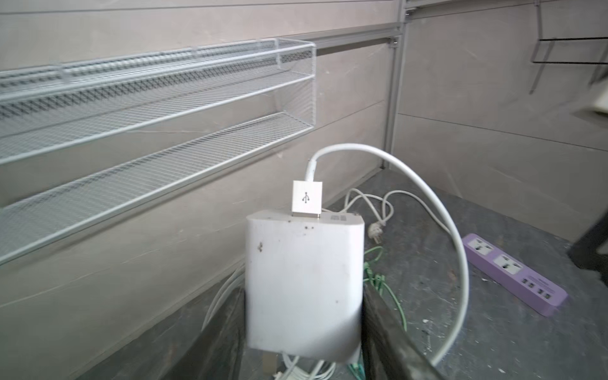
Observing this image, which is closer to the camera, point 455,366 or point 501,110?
point 455,366

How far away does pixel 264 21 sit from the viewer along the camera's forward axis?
0.381 m

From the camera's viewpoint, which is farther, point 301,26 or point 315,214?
point 301,26

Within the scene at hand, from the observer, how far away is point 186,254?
460mm

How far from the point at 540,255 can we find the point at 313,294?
2.108ft

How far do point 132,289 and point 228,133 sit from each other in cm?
33.4

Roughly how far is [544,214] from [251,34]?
797 mm

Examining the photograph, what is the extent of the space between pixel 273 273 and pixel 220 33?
39.9 cm

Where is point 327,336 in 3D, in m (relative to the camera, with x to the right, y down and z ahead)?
(0.009, 0.051, 0.083)

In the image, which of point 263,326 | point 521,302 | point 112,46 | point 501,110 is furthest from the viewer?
point 501,110

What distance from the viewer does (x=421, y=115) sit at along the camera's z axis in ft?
2.221

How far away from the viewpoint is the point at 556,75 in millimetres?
437

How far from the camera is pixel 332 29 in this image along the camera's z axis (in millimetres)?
476

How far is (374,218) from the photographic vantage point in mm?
603

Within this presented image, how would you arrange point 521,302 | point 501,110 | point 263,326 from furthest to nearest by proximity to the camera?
point 501,110, point 521,302, point 263,326

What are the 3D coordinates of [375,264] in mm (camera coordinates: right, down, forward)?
(163, 156, 492)

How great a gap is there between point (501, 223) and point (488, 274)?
177 mm

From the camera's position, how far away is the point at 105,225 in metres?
0.352

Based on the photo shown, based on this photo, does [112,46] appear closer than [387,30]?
Yes

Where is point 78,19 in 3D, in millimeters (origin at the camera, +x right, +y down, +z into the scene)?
(-273, -193, 250)

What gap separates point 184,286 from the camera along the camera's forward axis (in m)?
0.482

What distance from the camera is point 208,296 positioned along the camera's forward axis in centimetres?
47.3

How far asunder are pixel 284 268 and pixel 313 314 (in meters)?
0.020
